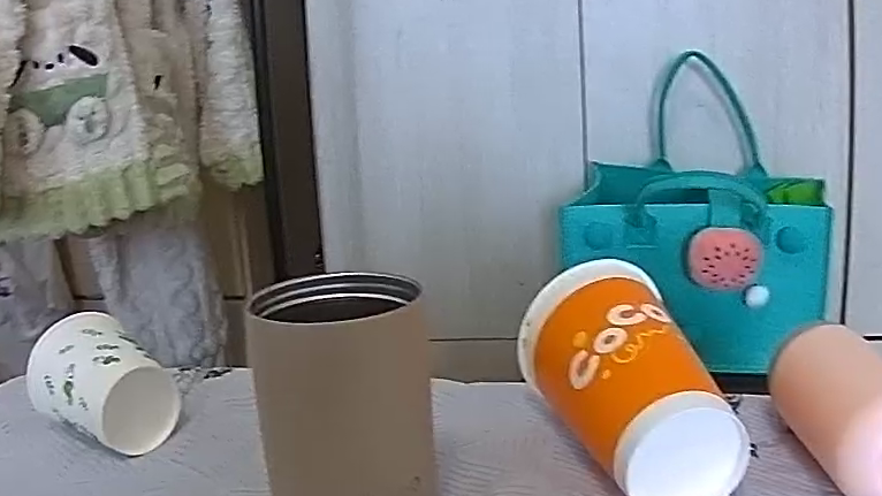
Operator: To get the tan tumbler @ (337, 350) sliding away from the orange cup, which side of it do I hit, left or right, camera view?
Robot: right
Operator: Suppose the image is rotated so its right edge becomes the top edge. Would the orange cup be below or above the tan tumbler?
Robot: above
